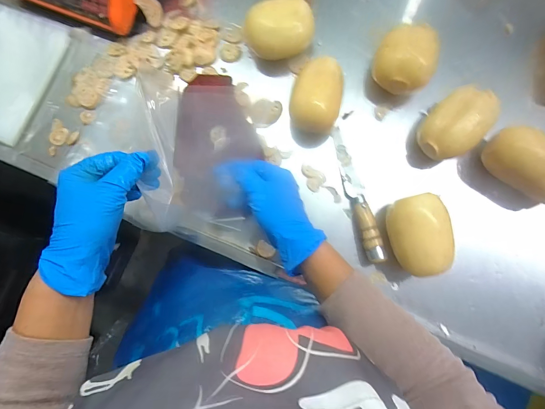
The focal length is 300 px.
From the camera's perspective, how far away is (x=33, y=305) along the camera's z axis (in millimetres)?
261

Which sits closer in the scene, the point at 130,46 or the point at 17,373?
the point at 17,373

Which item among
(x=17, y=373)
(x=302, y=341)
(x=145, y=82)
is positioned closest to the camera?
(x=302, y=341)

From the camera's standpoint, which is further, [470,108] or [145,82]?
[145,82]

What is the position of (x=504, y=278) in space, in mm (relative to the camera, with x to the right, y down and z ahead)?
(333, 106, 437)

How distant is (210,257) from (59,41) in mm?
437

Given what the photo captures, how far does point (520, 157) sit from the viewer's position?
385 millimetres

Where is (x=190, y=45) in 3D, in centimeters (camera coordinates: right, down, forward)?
(-13.2, -25.4, 48.8)

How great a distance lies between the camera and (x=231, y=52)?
0.486 metres

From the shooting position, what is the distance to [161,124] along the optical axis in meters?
0.485

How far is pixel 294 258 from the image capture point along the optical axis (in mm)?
327

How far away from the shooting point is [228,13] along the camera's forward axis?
492mm

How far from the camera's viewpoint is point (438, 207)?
1.242 feet

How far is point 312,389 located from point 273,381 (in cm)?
2.6

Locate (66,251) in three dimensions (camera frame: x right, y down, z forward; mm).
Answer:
(-180, 41, 266)

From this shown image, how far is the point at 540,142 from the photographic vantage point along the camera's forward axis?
0.367 m

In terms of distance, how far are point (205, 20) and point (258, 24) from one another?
0.130m

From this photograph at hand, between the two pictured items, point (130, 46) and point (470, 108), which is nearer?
point (470, 108)

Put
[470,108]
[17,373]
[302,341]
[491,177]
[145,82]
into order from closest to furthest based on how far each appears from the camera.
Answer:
1. [302,341]
2. [17,373]
3. [470,108]
4. [491,177]
5. [145,82]

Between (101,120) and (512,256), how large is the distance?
2.137 feet

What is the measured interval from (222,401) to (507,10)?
2.119 ft

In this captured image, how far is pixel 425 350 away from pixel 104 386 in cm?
27.3

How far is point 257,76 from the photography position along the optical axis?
491mm
